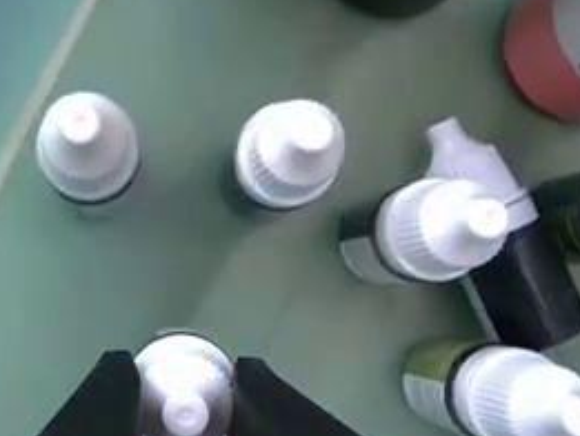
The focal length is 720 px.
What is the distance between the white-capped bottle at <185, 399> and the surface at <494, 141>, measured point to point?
0.105 metres
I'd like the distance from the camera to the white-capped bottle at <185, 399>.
0.093 metres
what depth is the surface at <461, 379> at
0.140 metres
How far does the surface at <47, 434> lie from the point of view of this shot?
0.074 metres
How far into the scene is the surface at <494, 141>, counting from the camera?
0.172 metres
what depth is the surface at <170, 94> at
0.159 metres
